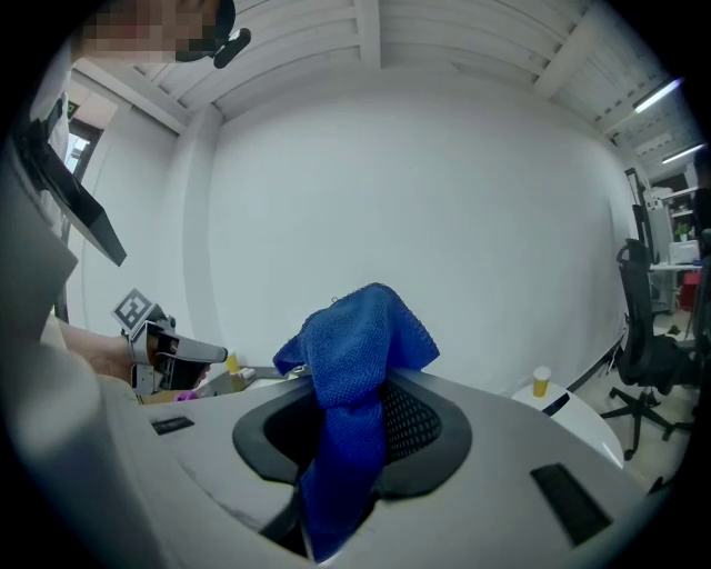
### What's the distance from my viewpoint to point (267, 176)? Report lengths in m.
1.006 m

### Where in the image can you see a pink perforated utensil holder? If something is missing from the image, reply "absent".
absent

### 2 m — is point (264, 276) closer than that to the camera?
yes

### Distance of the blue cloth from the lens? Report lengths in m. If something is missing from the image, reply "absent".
0.088 m

